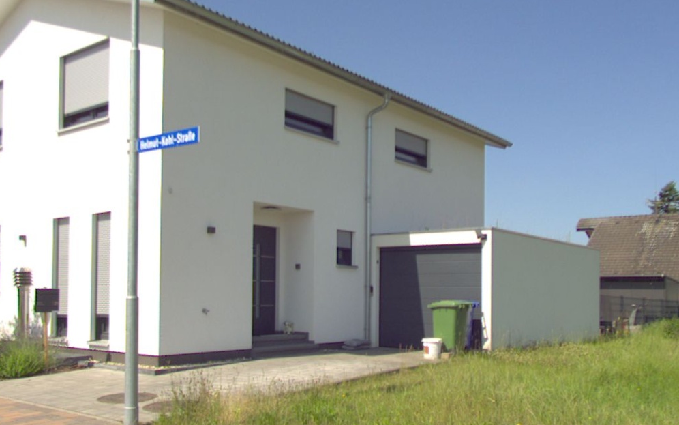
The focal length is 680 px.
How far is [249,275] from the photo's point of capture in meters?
12.3

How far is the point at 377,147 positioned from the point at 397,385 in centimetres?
762

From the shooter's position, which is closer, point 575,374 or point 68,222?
point 575,374

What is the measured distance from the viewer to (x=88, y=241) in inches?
476

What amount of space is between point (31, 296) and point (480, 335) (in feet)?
29.1

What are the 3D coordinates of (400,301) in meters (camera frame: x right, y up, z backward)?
(1.34, -1.92, -14.96)

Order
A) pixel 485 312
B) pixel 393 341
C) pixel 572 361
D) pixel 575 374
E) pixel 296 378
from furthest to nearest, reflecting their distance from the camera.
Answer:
pixel 393 341 → pixel 485 312 → pixel 572 361 → pixel 575 374 → pixel 296 378

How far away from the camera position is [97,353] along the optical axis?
11.7 meters

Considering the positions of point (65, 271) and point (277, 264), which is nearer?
point (65, 271)

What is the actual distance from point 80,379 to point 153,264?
2.07 meters

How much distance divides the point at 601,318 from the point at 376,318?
25.0 feet

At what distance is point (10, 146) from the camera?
14171mm

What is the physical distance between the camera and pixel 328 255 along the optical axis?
14328 millimetres

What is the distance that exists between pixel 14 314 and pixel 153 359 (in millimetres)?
4593

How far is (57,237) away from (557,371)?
31.2 feet

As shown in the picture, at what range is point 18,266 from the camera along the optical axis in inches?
534

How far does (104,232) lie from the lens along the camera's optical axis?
12.0 m

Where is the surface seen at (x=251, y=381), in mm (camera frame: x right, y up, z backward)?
(-1289, -2390, -9702)

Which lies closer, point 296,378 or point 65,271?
point 296,378

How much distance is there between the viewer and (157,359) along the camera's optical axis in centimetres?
1066

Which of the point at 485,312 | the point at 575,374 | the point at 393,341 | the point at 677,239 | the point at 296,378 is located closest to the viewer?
the point at 296,378

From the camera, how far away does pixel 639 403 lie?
1073 centimetres

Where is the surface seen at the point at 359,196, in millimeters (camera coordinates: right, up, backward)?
(442, 338, -15352)
